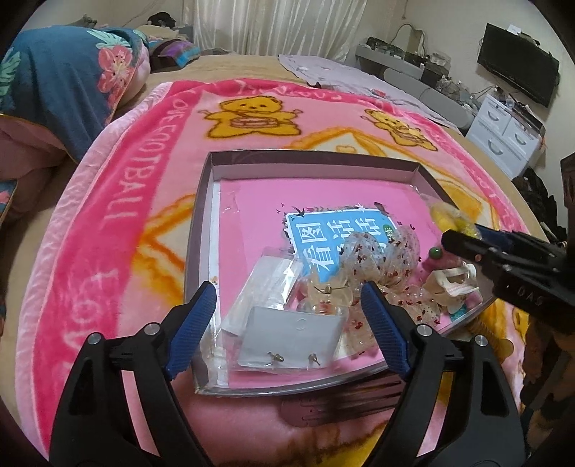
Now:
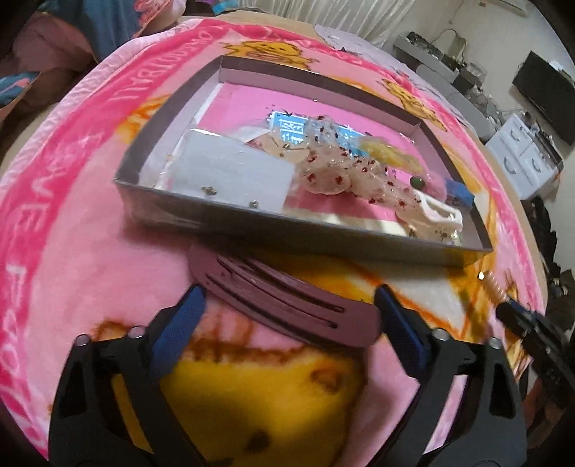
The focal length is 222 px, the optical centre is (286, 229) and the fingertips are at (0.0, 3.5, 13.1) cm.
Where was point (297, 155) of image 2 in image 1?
[340, 295]
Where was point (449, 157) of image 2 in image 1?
[446, 190]
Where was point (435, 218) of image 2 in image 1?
[455, 291]
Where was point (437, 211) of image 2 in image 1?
[455, 280]
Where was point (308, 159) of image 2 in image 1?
[352, 303]
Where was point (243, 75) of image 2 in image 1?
[240, 169]
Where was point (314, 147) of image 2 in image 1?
[354, 283]
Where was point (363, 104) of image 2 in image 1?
[364, 168]
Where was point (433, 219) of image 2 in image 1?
[455, 293]
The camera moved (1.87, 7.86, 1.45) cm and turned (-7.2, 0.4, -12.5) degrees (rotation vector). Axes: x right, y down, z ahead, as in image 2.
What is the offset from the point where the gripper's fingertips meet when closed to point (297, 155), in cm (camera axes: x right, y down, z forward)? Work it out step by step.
Same point in image 1: (340, 295)
Lens distortion: small
With the camera's turn undone = (340, 295) rotated by (7.2, -0.4, 12.5) degrees = (325, 275)
Disparity in y = 275 − 155 = 120 px
Pixels from centre = 275 − 229 = 46 px
Depth = (focal length × move down − pixels from centre × move ahead) ÷ disparity = (222 × 7.86 − 46 × 1.45) ÷ 120 = (1744.92 − 66.7) ÷ 120 = 1678.22 ÷ 120 = 14.0 cm
Right of the camera ≈ 0.7 cm
Down from the camera ≈ -4.8 cm
From the fingertips = (right, down, depth) − fingertips = (0.7, -4.8, 14.0) − (0.0, 3.5, 13.1) = (0.7, -8.3, 0.9) cm
Between the fingers? no
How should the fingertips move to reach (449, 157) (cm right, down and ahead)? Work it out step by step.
Same point in image 1: (446, 190)
Lens distortion: too large to triangulate
Depth by eye ≈ 21.8 cm
Right of the camera ≈ 20.8 cm
Down from the camera ≈ -9.2 cm
From the fingertips = (right, down, depth) − fingertips = (20.8, -9.2, 21.8) − (0.0, 3.5, 13.1) = (20.8, -12.7, 8.7) cm
Between the fingers? no
